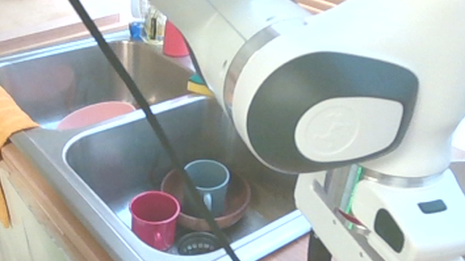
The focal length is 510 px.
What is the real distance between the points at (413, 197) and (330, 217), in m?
0.107
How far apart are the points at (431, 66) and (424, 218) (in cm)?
10.7
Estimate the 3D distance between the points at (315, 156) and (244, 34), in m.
0.099
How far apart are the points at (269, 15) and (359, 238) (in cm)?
20.2
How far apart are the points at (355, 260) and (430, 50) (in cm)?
19.4
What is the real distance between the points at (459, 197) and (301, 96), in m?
0.169
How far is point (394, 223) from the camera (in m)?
0.359
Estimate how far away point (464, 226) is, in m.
0.358
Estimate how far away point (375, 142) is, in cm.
32.2
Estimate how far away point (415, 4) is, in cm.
30.6
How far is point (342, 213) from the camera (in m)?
0.426
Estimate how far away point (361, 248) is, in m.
0.428
